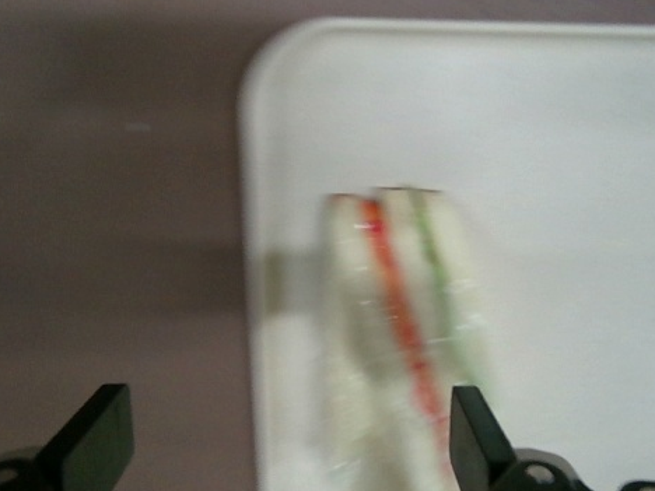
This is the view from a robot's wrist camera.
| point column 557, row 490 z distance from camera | 0.10 m. |
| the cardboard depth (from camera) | Cardboard not visible. |
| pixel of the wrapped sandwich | column 400, row 339 |
